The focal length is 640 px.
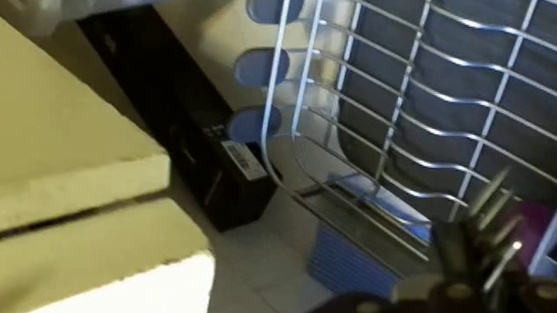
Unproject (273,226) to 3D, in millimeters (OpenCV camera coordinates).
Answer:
(-5, 90, 821)

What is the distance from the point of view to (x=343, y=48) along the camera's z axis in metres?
0.61

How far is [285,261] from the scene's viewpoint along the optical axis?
2.570 ft

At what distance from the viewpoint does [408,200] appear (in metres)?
0.58

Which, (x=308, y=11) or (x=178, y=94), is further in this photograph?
(x=178, y=94)

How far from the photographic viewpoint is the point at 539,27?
462 millimetres

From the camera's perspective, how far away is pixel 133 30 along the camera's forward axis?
0.91 metres

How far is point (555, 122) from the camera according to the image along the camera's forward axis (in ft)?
1.52

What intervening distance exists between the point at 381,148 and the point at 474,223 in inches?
17.40

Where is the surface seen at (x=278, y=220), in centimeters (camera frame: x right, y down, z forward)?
(0.0, 8.1, 81.5)

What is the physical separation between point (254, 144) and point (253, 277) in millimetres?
167

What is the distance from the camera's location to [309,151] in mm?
670

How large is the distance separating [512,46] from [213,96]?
1.474 feet

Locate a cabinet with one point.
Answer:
(46, 244)

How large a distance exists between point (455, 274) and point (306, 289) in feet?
2.08

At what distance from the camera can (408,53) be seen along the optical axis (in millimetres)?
555

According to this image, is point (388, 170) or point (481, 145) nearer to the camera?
point (481, 145)

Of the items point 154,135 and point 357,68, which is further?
point 154,135
